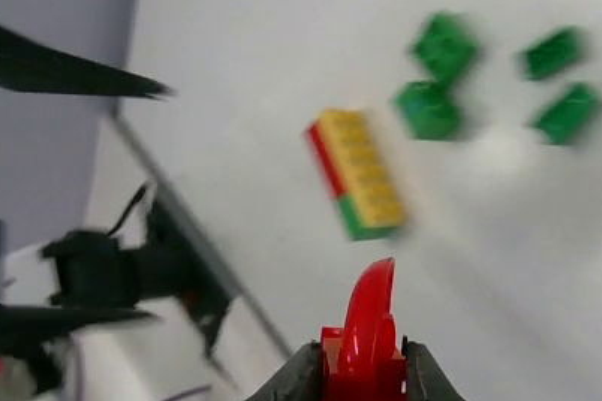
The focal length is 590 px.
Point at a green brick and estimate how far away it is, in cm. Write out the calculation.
Pixel: (444, 47)
Edges: (424, 25), (468, 70)
Apparent size = √((468 - 424)² + (70 - 25)²) = 63 px
True size ≈ 3.9 cm
Depth = focal length · true size / apparent size = 590 · 3.9 / 63 = 36.5 cm
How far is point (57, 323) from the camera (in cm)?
22.0
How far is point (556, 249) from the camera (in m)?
0.34
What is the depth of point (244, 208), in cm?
56.3
